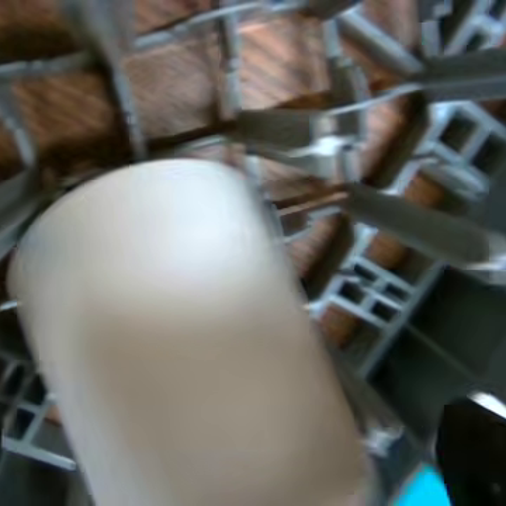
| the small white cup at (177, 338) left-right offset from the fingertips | 8 mm to the left |
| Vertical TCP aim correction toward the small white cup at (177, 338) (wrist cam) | up |
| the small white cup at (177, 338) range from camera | 93 mm |
